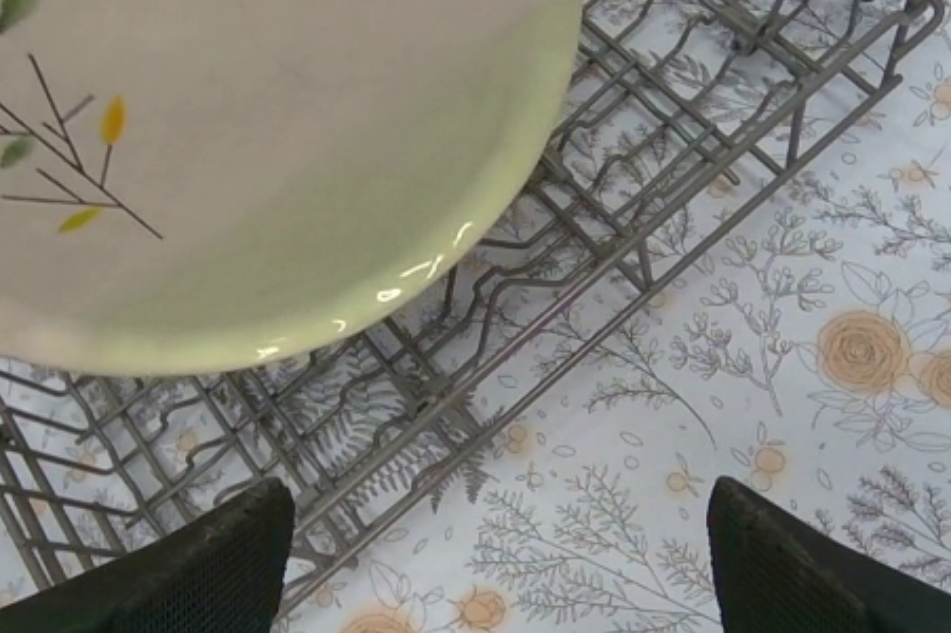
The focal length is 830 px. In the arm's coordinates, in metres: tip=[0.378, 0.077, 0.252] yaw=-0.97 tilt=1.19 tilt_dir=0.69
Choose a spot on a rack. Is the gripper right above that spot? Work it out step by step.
Rack: at (462, 349)
Going straight down, the gripper lands at: (613, 592)
Error right in the image: about -0.071 m
Error up in the image: about 0.119 m
Image right, in the arm's axes = (cos(yaw), sin(yaw)) = (cos(-0.97), sin(-0.97)) = (0.565, -0.825)
Image up, in the arm's axes = (-sin(yaw), cos(yaw)) = (0.825, 0.565)
Move = error right * image right + error up * image up = -0.071 * (0.565, -0.825) + 0.119 * (0.825, 0.565) = (0.058, 0.126) m
New position = tip + move = (0.378, 0.077) + (0.058, 0.126) = (0.436, 0.203) m
Length of the move = sqrt(0.058^2 + 0.126^2) = 0.139 m
Lined up (within 0.02 m)? 0.139 >= 0.02, so no
